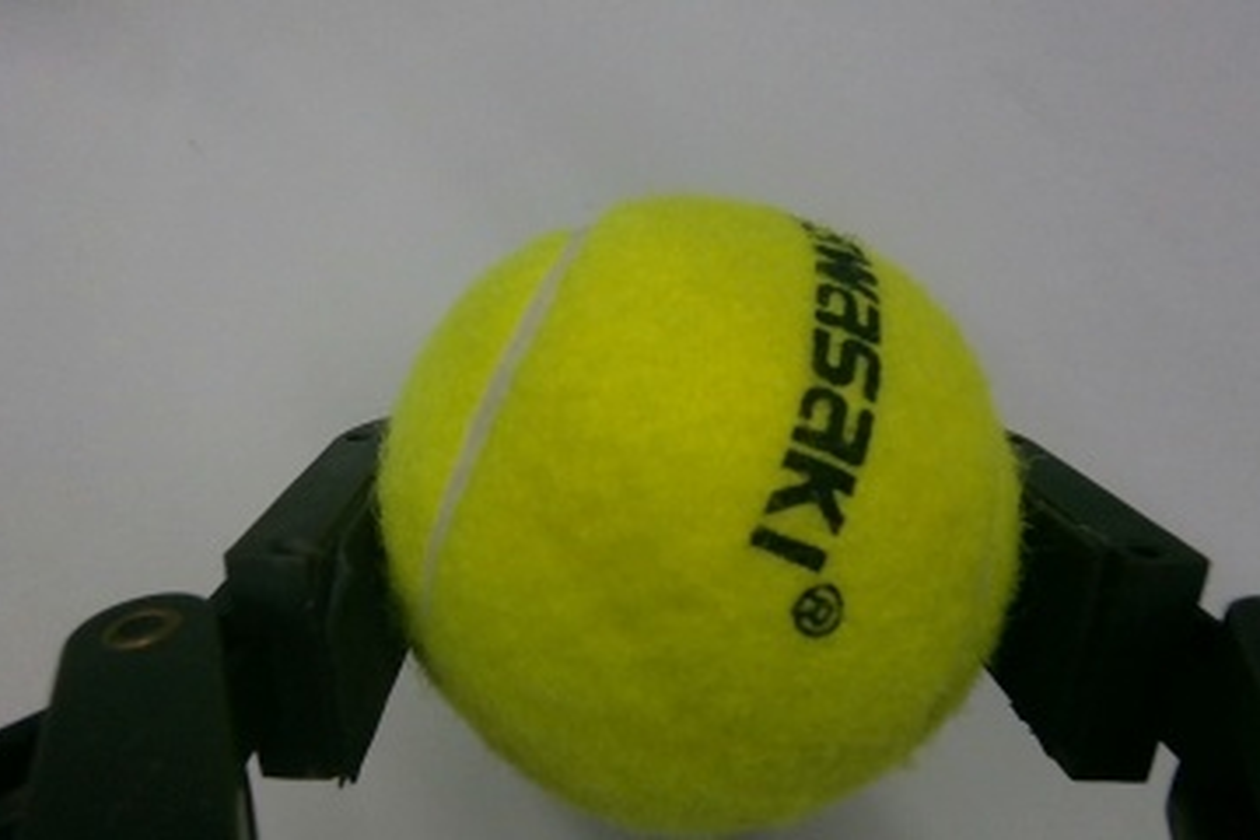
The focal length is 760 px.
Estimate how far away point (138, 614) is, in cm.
6.6
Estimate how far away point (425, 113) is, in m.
0.18
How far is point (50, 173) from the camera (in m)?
0.17
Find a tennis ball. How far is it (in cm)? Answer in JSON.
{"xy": [698, 488], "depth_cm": 5.9}
